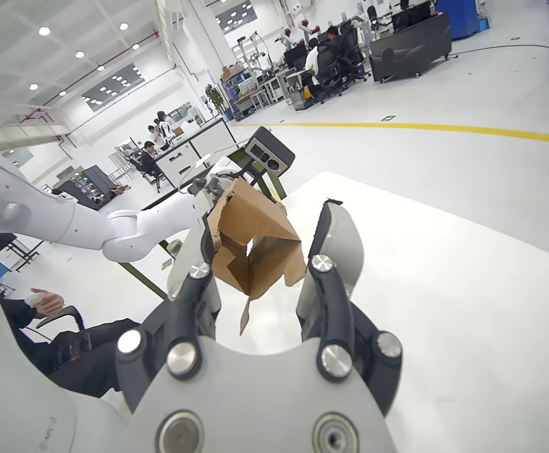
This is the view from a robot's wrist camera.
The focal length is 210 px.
The camera is separated from pixel x=89, y=45 by 4.56 m.
Pixel x=105, y=317 is at a depth of 1.79 m.
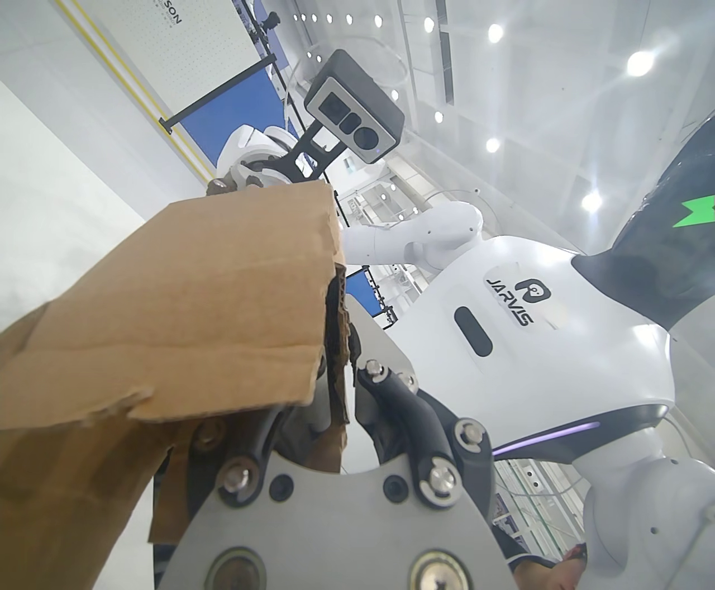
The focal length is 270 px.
The camera is separated from pixel x=135, y=560 by 0.25 m.
Pixel x=476, y=33 is at a depth of 3.10 m.
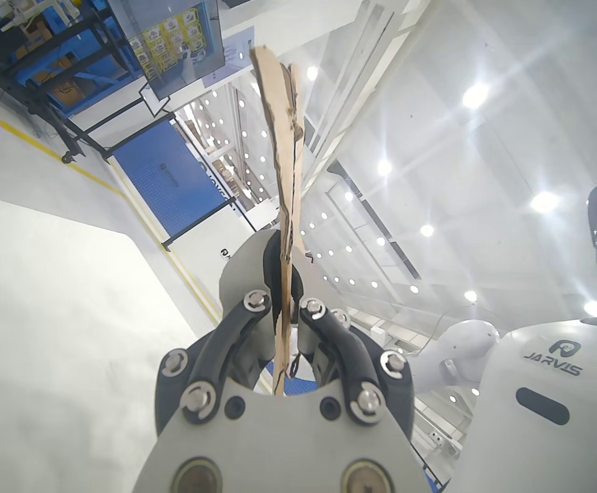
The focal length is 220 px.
The camera is separated from pixel x=503, y=365 by 0.31 m.
Pixel x=83, y=46 is at a depth of 1.65 m.
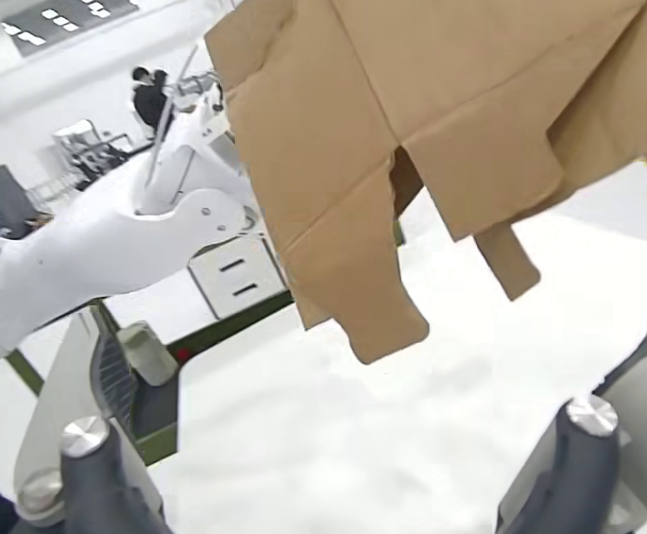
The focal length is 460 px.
The camera is separated from pixel x=281, y=132 by 0.19 m.
Pixel x=577, y=410 is at a depth of 0.08 m.
